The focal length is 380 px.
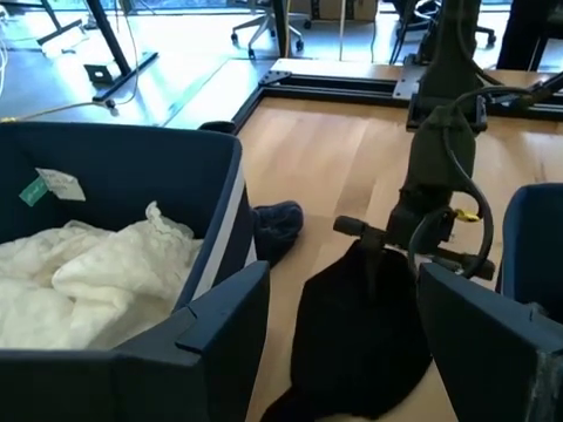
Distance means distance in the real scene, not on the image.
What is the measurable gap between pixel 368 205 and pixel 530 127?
358 millimetres

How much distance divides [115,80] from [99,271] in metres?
3.21

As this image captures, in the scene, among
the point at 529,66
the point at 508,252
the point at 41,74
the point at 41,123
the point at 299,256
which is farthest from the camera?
the point at 41,74

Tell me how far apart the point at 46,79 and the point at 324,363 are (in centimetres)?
371.0

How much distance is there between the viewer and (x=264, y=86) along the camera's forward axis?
0.87 metres

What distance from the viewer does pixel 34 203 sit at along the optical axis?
408mm

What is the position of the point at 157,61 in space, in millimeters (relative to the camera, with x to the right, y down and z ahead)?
(-1047, -1272, 3279)

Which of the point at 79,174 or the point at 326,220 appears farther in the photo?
the point at 326,220

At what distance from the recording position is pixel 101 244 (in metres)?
0.30

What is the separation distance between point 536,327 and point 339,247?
480 millimetres

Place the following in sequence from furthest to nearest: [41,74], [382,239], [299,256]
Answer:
[41,74] → [299,256] → [382,239]

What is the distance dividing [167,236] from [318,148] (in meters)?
0.44

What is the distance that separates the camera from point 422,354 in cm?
41.0

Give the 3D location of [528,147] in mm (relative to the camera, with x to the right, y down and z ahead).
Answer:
(429, -111, 635)

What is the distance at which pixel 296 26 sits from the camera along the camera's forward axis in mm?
3350

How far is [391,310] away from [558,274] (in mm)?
222

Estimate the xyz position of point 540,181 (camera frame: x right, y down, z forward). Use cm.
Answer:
(40.8, -4.7, 57.6)

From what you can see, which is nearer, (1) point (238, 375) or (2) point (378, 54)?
(1) point (238, 375)

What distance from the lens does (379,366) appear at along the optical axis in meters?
0.41

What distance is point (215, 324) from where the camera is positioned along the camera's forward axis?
6.9 cm

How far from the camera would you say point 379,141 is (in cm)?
69.8

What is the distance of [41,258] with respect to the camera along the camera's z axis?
35.8cm

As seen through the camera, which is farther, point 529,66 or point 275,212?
point 529,66
